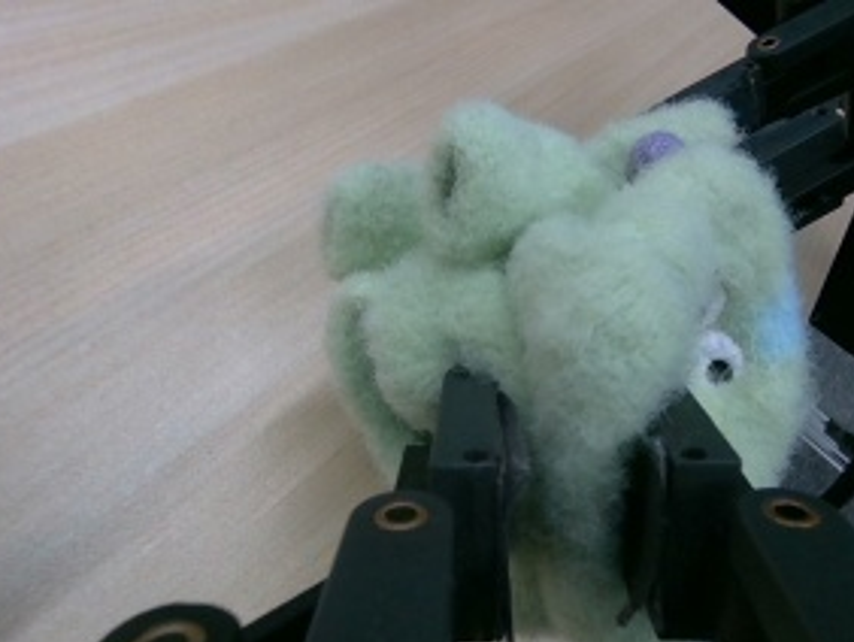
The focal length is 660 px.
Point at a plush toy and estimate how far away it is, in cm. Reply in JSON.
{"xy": [570, 264], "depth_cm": 8.2}
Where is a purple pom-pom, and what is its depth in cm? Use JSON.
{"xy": [655, 143], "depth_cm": 10.1}
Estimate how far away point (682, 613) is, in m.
0.077
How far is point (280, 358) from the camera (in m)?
0.150
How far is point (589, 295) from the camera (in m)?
0.079
